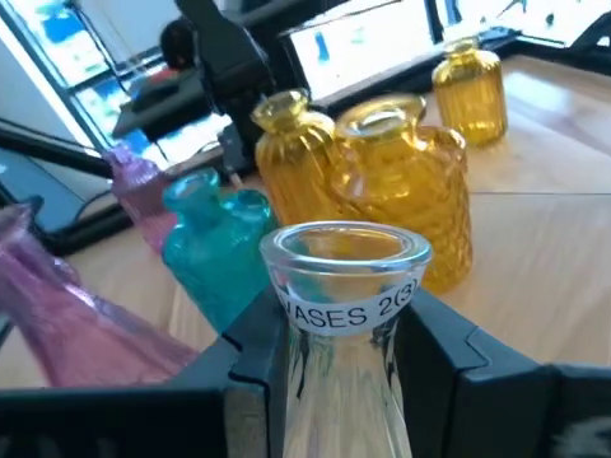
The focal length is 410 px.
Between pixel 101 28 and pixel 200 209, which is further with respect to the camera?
pixel 101 28

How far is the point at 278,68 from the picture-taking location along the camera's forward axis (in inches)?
35.24

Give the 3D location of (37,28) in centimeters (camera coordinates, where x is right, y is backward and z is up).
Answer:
(-188.6, -283.1, 141.0)

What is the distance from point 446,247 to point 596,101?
12.22 inches

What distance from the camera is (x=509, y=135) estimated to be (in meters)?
0.41

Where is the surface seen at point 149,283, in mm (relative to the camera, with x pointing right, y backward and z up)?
(-172, -449, -60)

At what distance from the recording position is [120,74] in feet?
9.64

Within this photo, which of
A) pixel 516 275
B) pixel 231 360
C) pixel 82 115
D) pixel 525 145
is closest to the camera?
pixel 231 360

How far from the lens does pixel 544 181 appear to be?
33.9cm

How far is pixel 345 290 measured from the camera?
7.9cm

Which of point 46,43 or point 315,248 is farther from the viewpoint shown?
point 46,43

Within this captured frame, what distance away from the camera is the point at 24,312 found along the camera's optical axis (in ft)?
0.46

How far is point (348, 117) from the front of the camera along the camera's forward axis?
211 mm

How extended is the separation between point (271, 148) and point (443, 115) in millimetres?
251

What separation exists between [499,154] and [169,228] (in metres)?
0.36

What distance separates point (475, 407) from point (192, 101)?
0.90 m

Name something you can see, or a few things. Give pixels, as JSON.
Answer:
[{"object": "clear vase", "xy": [346, 274]}]

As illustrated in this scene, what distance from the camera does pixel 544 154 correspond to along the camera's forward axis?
0.37 meters
